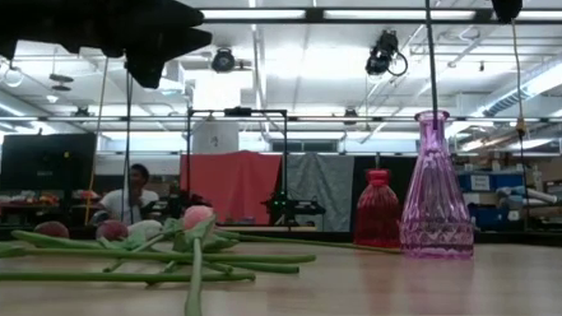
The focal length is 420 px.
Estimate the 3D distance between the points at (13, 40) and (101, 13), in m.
0.127
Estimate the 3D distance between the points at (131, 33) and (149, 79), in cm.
8.8
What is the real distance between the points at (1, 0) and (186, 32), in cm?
16.9
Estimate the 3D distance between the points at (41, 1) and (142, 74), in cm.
11.1
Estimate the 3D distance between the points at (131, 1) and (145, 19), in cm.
2.6
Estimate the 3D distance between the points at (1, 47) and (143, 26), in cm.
16.1
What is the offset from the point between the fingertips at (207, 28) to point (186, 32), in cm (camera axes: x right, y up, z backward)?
-2.3, 0.4, -2.1
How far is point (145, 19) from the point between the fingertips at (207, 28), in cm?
5.8
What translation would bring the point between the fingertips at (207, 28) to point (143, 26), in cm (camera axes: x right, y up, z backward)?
-5.1, -0.8, 3.0
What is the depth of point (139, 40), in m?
0.422
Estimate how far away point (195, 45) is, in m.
0.406
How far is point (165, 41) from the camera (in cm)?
41.5
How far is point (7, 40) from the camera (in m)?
0.413
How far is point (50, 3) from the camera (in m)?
0.379
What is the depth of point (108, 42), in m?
0.400
